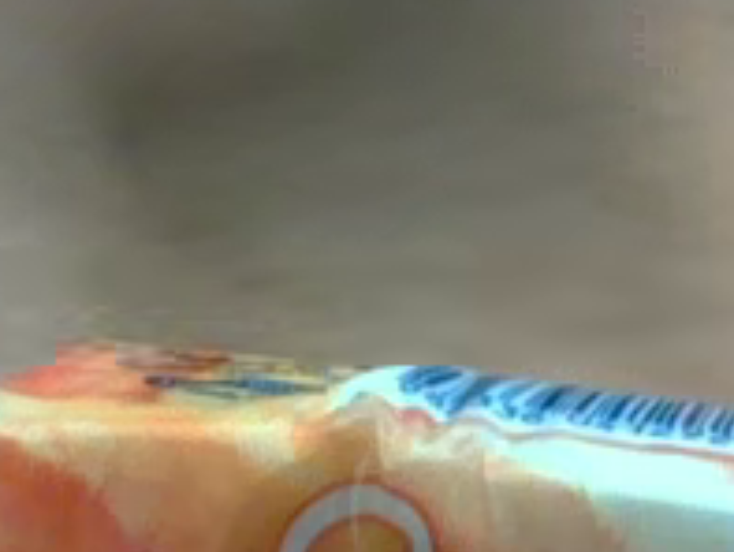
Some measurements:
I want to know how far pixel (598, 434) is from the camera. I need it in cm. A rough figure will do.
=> The camera is 7 cm from pixel (598, 434).
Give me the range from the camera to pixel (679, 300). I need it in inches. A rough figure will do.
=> About 11 in.
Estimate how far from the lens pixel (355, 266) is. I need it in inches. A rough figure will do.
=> Roughly 10 in from the viewpoint.
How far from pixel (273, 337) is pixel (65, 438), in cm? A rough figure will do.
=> About 16 cm, straight-line.
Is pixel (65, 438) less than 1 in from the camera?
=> No.
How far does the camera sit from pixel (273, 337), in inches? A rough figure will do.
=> I'd estimate 10 in.
